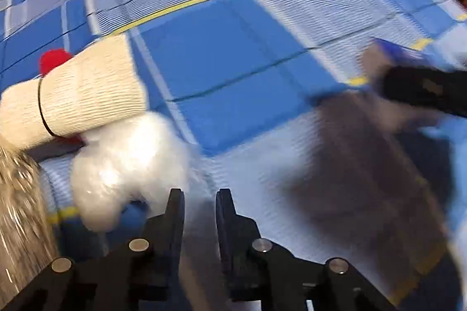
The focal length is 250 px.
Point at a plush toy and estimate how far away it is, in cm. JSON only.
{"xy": [131, 171], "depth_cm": 12.6}
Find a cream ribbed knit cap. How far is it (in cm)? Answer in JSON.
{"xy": [81, 97], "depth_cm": 13.6}
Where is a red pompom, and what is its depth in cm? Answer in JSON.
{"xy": [55, 60], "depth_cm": 18.6}
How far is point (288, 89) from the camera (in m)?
0.184
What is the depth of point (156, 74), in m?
0.203
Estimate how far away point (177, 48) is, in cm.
21.5
